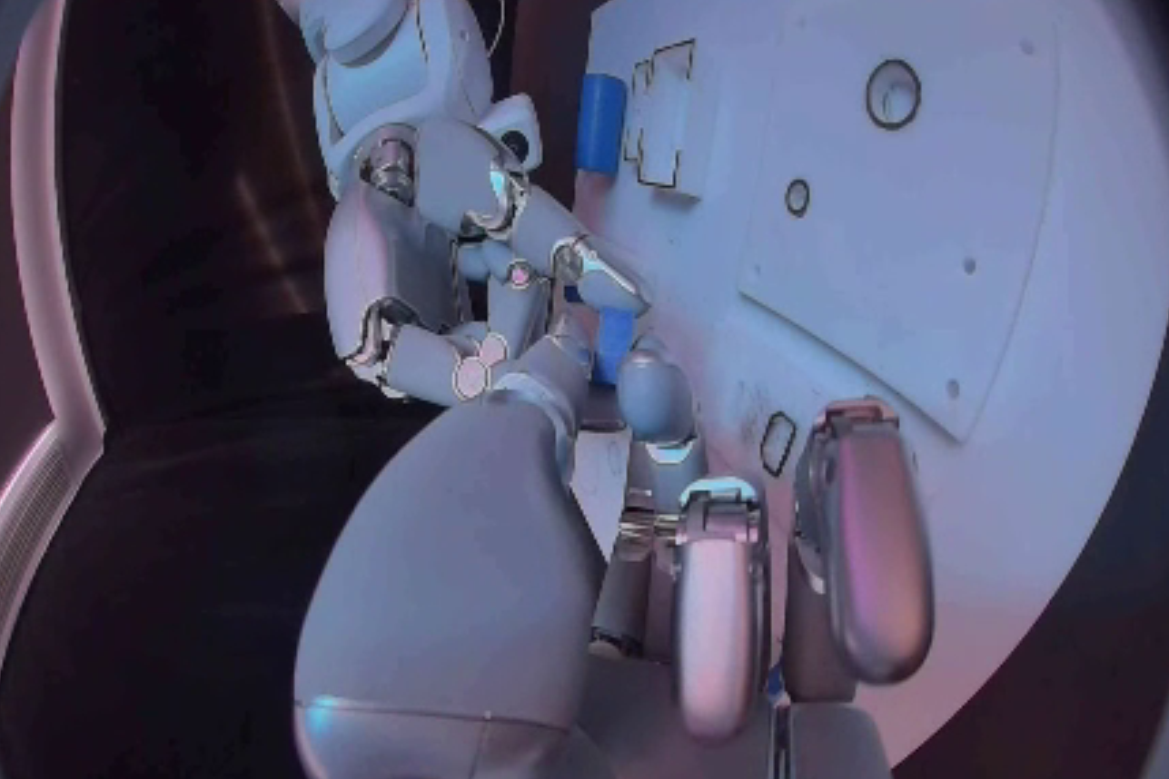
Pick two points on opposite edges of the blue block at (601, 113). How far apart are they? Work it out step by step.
Real size ~ 6.0 cm
Edges: (595, 174), (605, 76)
Size in the image = sqrt((605 - 595)**2 + (174 - 76)**2) = 99 px
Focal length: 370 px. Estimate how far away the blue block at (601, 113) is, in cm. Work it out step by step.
Distance from the camera = focal length * real size / size in the image = 370 * 6.0 / 99 = 22.4 cm
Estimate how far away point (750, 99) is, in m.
0.14
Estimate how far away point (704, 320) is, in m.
0.19
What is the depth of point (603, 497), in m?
0.33
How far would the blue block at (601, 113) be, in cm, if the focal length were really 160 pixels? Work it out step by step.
Distance from the camera = focal length * real size / size in the image = 160 * 6.0 / 99 = 9.7 cm
